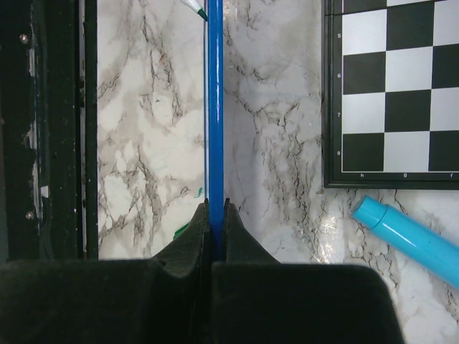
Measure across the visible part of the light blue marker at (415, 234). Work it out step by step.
Actual span ≈ 3.0 cm
Edges: (403, 253), (423, 225)
Apparent span = √((423 − 403)² + (253 − 225)²) = 34 px
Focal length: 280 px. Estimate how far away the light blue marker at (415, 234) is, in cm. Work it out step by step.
Depth = focal length × actual span ÷ apparent span = 280 × 3.0 ÷ 34 = 24.7 cm
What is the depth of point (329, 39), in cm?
25.8
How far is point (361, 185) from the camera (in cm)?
26.0
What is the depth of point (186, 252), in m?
0.09
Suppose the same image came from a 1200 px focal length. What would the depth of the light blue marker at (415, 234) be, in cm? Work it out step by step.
Depth = focal length × actual span ÷ apparent span = 1200 × 3.0 ÷ 34 = 105.9 cm
